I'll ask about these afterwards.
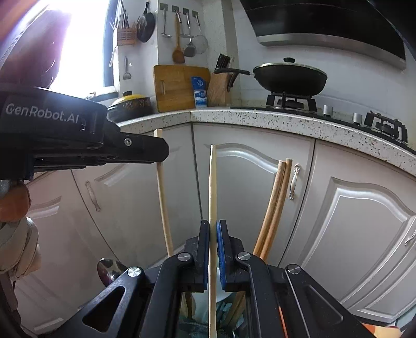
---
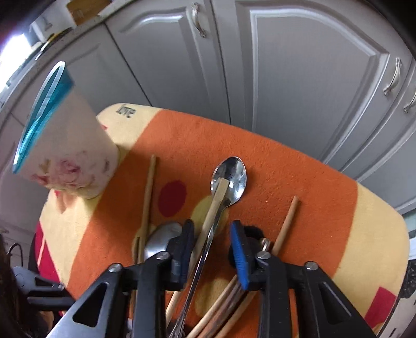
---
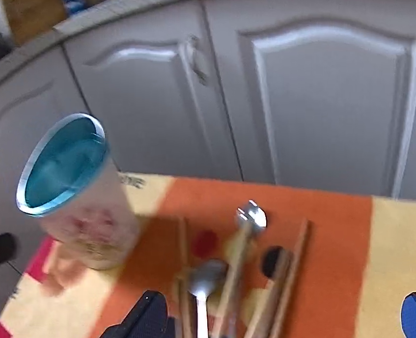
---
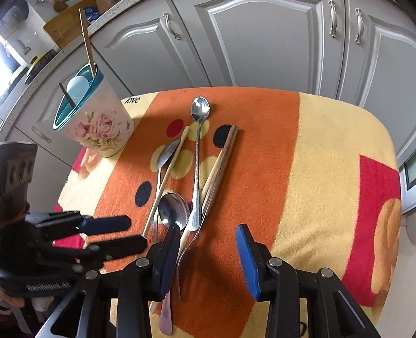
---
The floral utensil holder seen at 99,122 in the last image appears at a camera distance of twenty-two centimetres.
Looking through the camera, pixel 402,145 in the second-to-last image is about fifty-one centimetres away.
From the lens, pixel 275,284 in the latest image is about six centimetres away.
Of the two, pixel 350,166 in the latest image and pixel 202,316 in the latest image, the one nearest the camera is pixel 202,316 in the latest image.
